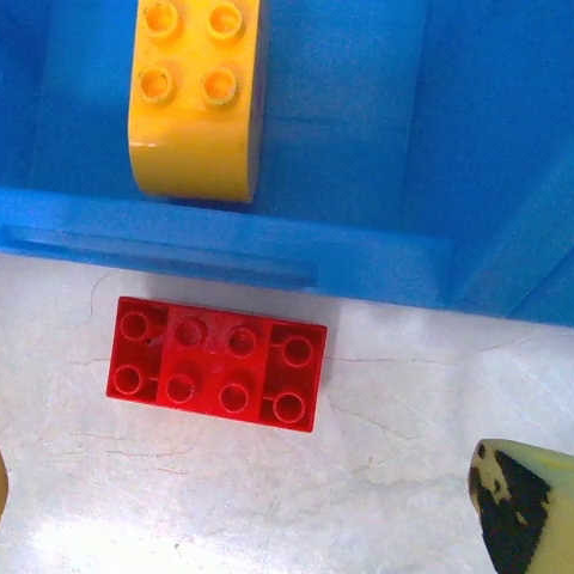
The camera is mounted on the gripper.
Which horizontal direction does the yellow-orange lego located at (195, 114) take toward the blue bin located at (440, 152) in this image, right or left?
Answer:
Right
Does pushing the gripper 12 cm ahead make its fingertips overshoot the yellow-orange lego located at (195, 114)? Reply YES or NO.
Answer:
YES
